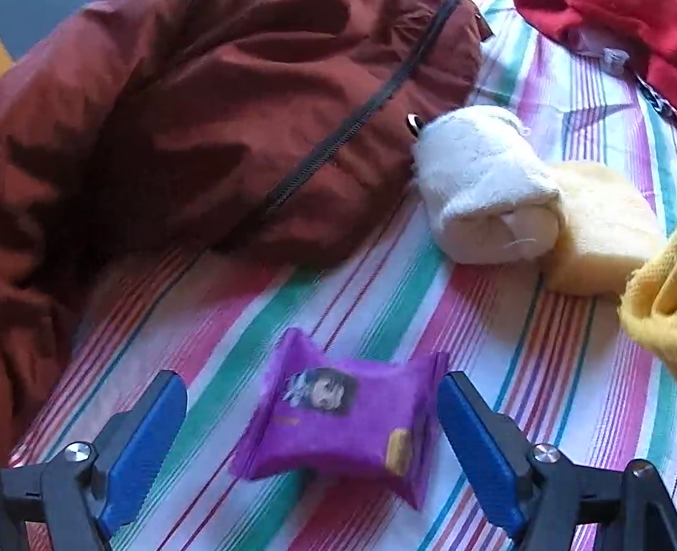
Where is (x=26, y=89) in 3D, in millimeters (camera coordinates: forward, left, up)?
(107, 134, 80)

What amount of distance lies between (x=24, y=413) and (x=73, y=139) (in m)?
0.133

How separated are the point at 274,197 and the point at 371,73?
10.0 cm

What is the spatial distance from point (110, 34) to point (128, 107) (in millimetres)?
42

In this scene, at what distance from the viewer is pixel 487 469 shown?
0.251 feet

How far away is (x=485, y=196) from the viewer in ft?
0.423

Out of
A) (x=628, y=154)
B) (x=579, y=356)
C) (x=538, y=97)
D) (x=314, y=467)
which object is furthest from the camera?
(x=538, y=97)

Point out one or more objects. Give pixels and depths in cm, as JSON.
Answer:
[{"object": "purple packet", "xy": [341, 425], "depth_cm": 10.7}, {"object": "striped cloth", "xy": [597, 456], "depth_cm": 11.0}]

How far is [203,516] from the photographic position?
0.113m

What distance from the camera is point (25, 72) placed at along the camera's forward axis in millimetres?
109

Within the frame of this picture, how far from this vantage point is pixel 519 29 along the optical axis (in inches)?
11.57

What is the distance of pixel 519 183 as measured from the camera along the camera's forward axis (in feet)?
0.403

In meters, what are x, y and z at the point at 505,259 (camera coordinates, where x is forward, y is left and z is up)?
(0.145, -0.069, 0.006)

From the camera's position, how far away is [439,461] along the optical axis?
0.393 ft

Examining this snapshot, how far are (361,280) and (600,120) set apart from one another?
8.66 inches

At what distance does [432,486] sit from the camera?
11.5 centimetres

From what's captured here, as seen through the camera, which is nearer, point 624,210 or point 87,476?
point 87,476

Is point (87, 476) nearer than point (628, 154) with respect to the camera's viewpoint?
Yes
